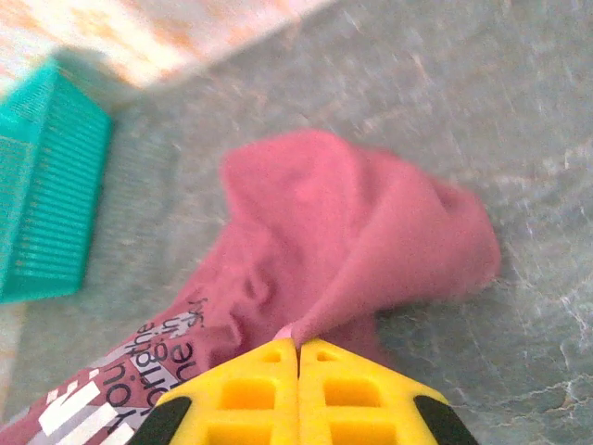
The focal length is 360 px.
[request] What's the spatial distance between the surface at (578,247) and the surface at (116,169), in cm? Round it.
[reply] 55 centimeters.
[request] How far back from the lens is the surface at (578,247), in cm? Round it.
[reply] 20 centimeters.
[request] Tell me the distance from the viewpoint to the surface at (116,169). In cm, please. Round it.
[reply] 54 centimeters.
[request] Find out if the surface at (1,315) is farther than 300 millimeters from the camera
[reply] Yep.
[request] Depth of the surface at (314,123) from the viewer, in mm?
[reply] 333 millimeters.
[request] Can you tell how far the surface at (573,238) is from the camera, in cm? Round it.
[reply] 20 centimeters.
